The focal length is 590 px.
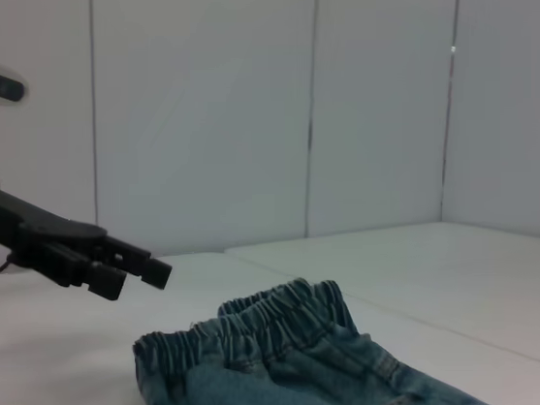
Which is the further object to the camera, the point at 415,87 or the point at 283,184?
the point at 415,87

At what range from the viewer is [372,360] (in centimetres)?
40.8

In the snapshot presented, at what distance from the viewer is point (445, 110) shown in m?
1.269

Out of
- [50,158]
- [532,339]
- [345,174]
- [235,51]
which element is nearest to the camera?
[532,339]

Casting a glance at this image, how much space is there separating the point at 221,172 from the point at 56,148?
0.265 metres

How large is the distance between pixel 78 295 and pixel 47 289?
0.048 m

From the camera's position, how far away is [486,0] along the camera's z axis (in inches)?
47.36

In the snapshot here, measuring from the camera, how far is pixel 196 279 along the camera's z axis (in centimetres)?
78.1

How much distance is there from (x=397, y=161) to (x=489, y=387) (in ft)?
2.515

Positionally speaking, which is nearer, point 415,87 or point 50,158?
point 50,158

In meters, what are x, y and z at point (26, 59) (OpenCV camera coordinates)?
(-0.315, -0.185, 0.766)

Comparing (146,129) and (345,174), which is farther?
(345,174)

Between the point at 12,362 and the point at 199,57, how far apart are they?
21.99 inches

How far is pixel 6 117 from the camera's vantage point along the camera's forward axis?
762 mm

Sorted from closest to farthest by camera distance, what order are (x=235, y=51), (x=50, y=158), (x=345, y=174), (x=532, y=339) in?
1. (x=532, y=339)
2. (x=50, y=158)
3. (x=235, y=51)
4. (x=345, y=174)

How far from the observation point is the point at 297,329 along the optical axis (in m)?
0.411

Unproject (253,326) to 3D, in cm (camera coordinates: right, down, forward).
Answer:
(-1.2, 8.6, 41.0)

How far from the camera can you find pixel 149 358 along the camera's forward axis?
39.2cm

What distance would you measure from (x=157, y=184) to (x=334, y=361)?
55.6 cm

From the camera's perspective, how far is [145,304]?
668 millimetres

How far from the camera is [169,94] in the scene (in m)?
0.889

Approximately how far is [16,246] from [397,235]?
84.6 cm

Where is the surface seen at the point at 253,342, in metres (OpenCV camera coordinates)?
(-0.011, 0.097, 0.404)
